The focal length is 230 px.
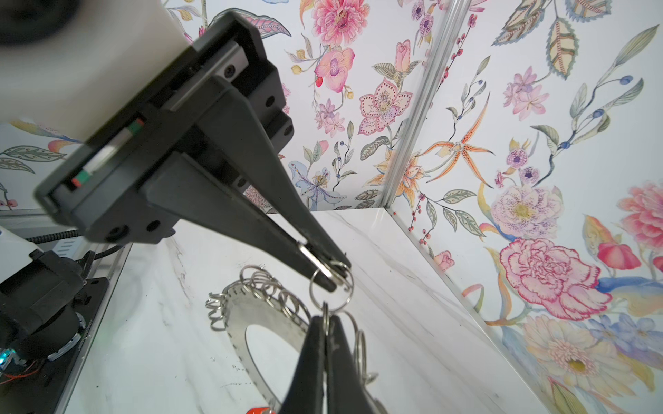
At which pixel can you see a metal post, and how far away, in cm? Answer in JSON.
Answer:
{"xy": [413, 128], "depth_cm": 71.8}

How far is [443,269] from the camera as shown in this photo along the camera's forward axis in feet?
2.13

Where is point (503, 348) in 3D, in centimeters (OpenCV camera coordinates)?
(38.9, 30.8, 49.9)

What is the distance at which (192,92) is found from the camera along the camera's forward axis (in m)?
0.09

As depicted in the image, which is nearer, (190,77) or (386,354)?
(190,77)

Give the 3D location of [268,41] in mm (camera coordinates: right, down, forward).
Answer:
(-118, -313, 502)

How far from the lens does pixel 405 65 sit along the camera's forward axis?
24.66 inches

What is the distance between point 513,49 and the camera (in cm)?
48.6

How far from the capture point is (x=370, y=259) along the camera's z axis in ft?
1.98

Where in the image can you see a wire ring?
(330, 290)

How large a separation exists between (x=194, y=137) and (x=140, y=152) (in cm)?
1.8

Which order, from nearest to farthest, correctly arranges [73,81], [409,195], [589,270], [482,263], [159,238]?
[73,81] < [159,238] < [589,270] < [482,263] < [409,195]

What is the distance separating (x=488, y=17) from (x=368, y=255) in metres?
0.59

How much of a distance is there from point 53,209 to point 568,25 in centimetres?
68.4

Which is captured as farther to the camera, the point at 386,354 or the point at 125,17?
the point at 386,354

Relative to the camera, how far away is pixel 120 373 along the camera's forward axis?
33.1 centimetres

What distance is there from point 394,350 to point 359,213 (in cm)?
39.3

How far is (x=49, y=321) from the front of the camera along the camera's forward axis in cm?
30.7

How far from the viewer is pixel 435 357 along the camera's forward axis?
436 mm
